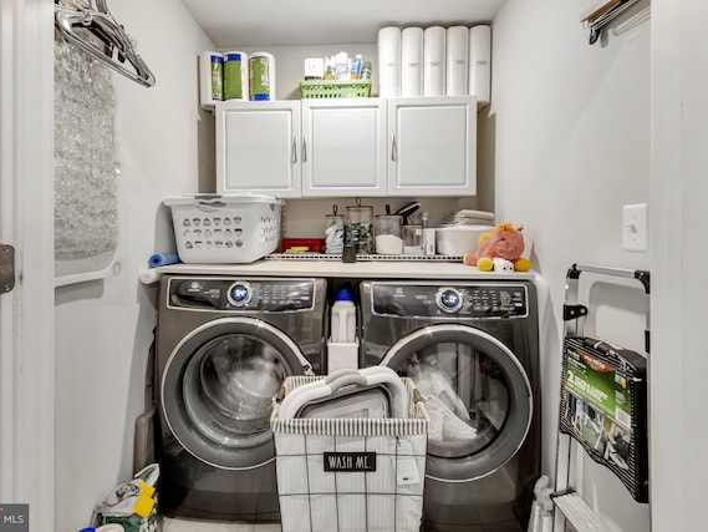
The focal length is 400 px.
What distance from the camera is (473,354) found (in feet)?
5.40

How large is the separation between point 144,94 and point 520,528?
2305 millimetres

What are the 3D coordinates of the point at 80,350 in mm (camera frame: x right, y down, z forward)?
(-890, 275, 1278)

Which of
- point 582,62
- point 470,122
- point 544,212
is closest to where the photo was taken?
point 582,62

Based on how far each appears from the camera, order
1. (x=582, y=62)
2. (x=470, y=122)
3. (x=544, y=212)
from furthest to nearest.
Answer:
(x=470, y=122), (x=544, y=212), (x=582, y=62)

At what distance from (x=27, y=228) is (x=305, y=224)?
1873mm

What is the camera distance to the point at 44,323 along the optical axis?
83cm

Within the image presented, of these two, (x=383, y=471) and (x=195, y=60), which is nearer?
(x=383, y=471)

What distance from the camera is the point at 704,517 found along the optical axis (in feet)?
2.31

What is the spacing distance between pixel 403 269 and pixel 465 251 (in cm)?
54

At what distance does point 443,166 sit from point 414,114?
1.08 feet

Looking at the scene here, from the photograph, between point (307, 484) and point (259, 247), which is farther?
point (259, 247)

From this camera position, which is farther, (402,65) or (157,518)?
(402,65)

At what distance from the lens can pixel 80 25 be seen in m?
1.07

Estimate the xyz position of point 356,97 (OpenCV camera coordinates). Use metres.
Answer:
(0.01, -0.95, 2.28)

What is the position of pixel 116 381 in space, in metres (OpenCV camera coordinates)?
(-0.90, 0.44, 1.50)

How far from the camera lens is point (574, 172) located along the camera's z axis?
1445 mm

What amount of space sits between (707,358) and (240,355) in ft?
4.93

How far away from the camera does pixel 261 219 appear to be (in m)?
1.93

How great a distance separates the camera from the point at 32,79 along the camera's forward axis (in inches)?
31.0

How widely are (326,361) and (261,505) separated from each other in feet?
2.09

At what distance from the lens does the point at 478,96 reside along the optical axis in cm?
228

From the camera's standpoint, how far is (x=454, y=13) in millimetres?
2205
